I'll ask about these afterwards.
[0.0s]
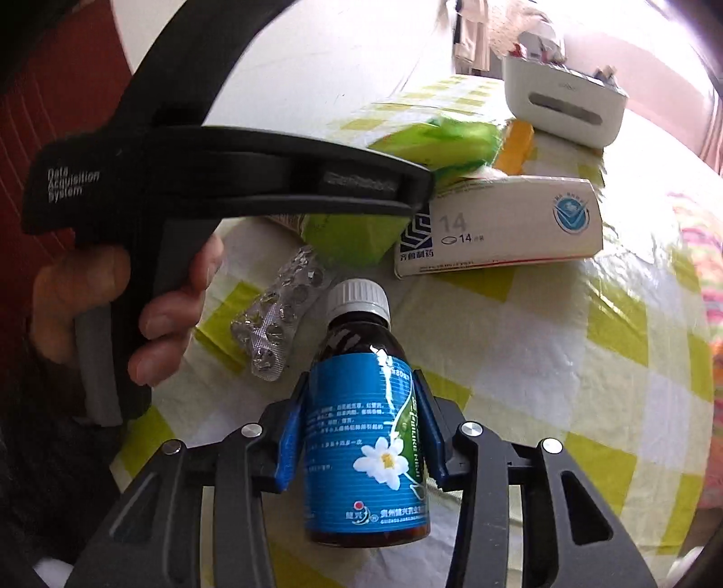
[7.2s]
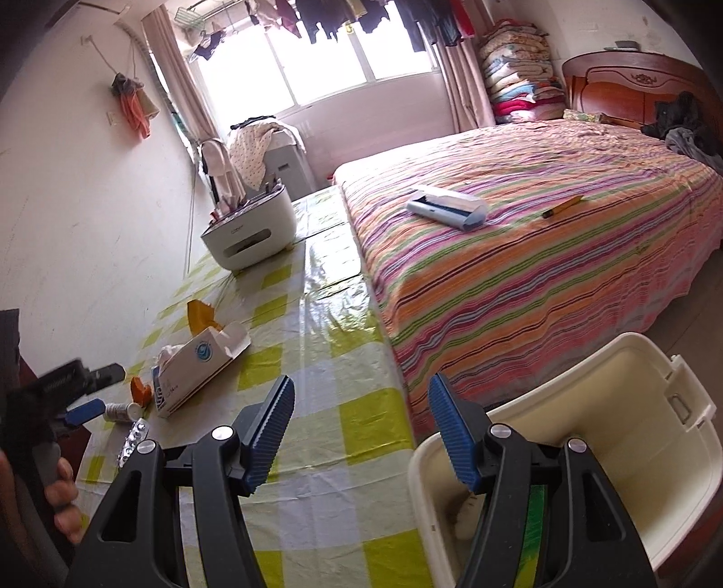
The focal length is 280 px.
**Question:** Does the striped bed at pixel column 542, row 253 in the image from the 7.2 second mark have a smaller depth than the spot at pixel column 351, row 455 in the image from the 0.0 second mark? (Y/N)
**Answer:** N

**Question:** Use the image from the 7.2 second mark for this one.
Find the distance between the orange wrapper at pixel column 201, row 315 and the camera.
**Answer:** 14.2 inches

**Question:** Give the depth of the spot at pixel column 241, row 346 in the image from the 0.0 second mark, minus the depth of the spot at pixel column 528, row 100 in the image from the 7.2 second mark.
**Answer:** -53.4 inches

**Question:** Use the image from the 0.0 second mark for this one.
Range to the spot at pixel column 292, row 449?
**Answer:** 3.1 inches

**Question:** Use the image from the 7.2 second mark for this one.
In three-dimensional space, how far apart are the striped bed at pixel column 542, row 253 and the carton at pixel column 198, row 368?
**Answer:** 17.5 inches

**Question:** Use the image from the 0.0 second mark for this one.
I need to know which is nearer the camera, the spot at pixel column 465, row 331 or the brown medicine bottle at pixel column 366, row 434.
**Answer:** the brown medicine bottle at pixel column 366, row 434

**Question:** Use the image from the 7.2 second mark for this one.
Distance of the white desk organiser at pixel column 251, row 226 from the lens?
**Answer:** 19.4 inches

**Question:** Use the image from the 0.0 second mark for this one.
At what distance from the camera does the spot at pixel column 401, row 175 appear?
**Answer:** 2.5 inches

